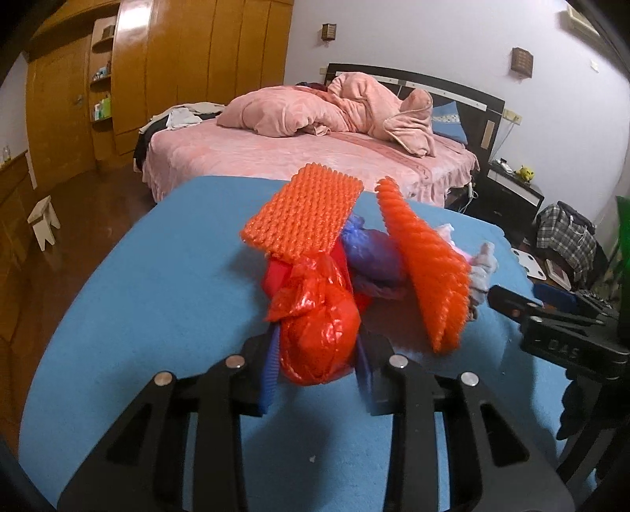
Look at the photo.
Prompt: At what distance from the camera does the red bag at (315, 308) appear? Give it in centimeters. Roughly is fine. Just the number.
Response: 10

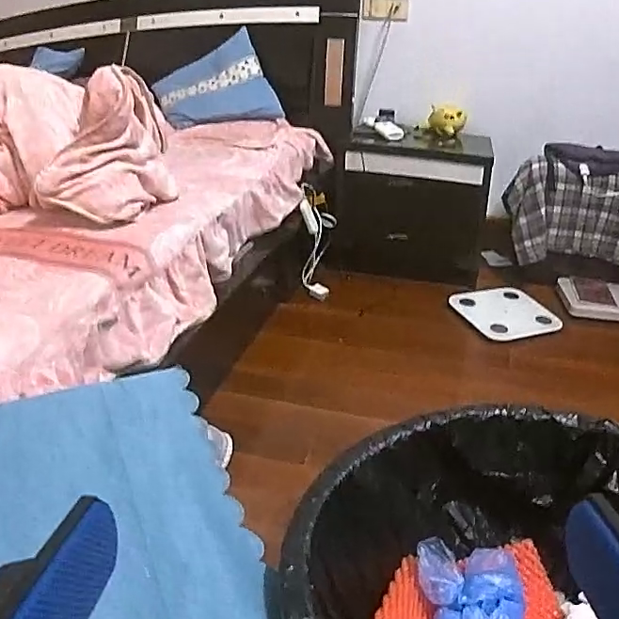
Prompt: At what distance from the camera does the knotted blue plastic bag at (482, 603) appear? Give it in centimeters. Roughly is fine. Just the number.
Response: 40

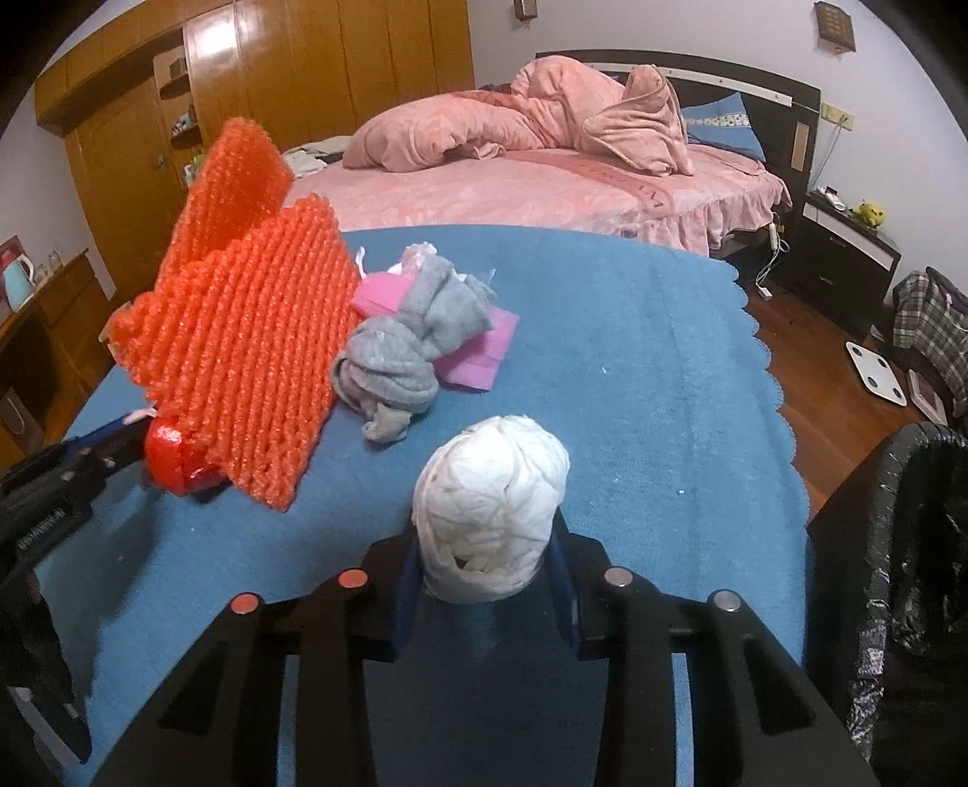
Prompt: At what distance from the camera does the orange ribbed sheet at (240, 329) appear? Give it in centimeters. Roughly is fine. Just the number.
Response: 13

